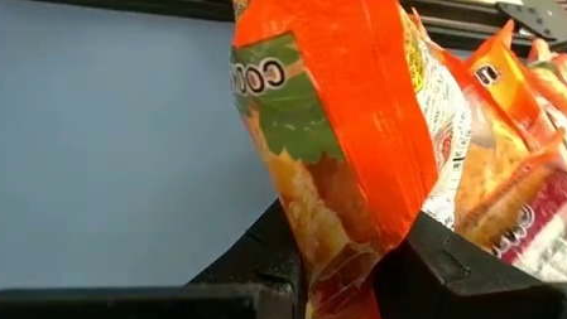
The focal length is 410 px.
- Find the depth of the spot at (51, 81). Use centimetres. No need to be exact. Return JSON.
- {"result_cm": 31}
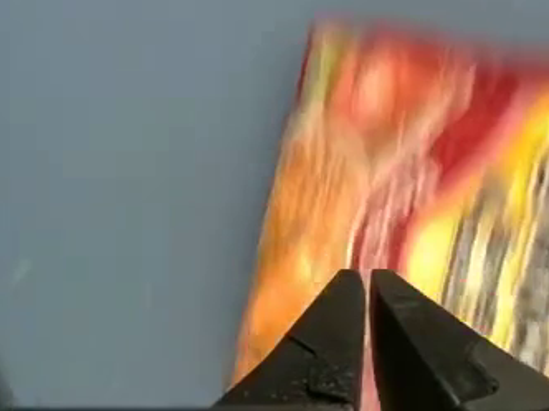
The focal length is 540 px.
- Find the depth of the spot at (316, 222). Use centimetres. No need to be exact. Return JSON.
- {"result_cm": 17}
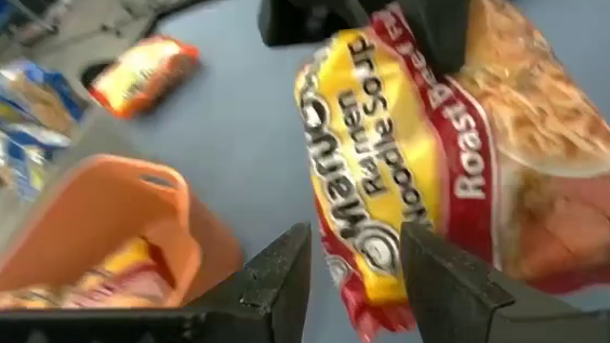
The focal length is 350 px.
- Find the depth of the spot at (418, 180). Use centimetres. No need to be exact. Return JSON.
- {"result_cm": 10}
